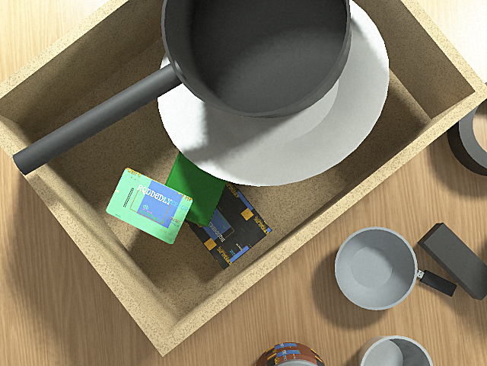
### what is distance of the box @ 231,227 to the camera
~32.5 in

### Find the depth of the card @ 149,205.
~30.9 in

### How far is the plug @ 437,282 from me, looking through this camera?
~33.2 in

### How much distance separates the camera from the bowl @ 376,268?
~33.4 in

